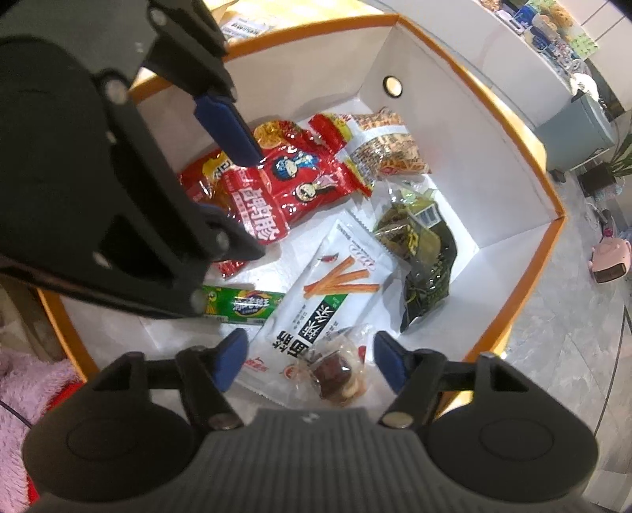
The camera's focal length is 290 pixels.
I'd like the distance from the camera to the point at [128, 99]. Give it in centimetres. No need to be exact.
6 cm from the camera.

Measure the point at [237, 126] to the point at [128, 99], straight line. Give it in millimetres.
About 84 mm, straight-line.

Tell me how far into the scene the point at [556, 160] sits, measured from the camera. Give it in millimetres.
That's 906 mm.

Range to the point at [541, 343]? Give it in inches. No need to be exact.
About 31 in.

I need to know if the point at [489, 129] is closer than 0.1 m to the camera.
no

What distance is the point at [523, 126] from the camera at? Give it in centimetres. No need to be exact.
Depth: 34 cm.

